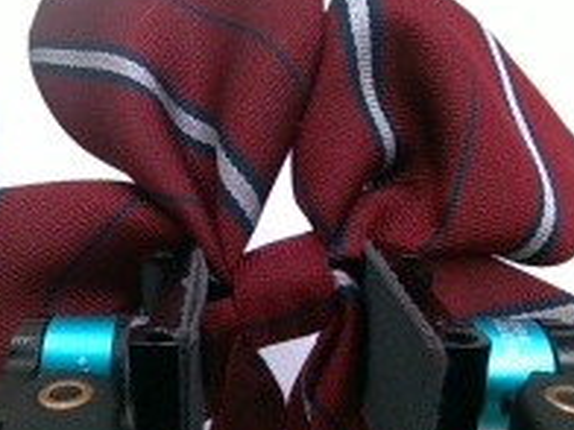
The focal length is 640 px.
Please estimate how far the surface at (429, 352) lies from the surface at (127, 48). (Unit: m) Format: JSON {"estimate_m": 0.058}
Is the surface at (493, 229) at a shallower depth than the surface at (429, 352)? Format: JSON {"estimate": false}
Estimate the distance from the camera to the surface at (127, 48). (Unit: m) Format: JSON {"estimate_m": 0.090}
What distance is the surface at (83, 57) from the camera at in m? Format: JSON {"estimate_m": 0.092}
